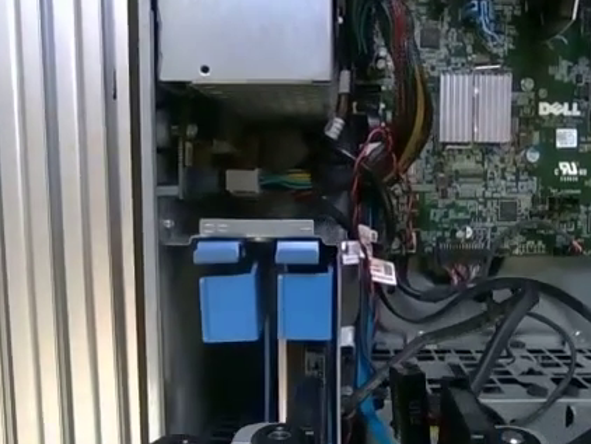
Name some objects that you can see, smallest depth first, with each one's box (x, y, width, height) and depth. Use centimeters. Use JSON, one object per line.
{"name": "black cable", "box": [324, 139, 74, 108], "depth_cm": 27.2}
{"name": "black cable", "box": [513, 312, 65, 115], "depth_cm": 27.7}
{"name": "blue cable", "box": [462, 0, 38, 43], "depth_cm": 32.7}
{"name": "silver heatsink", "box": [438, 70, 75, 74], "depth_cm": 33.6}
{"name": "black cable", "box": [395, 258, 74, 45], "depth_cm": 34.6}
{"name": "black cable", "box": [343, 314, 146, 101], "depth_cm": 35.3}
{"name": "black cable", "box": [377, 284, 82, 41], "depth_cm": 35.6}

